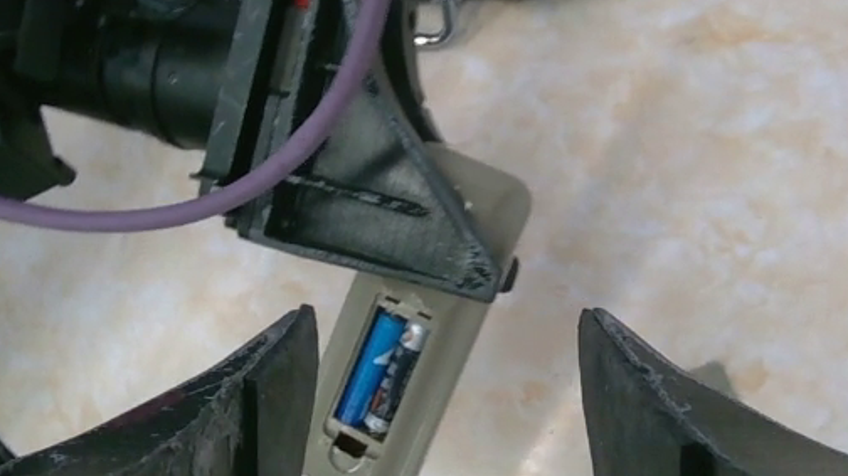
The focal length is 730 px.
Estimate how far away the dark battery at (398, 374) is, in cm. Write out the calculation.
Actual size ≈ 4.3 cm
Edges: (371, 433), (421, 325)
Size in pixels = √((421 - 371)² + (433 - 325)²) = 119 px
Distance from the camera = focal length × actual size / size in pixels = 730 × 4.3 / 119 = 26.4 cm
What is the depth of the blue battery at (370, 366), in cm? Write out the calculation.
Actual size ≈ 4.3 cm
Edges: (345, 424), (393, 315)
Size in pixels = √((393 - 345)² + (424 - 315)²) = 119 px
Distance from the camera = focal length × actual size / size in pixels = 730 × 4.3 / 119 = 26.4 cm
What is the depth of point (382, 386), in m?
0.256
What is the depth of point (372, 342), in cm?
25.6
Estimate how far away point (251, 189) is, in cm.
22.6
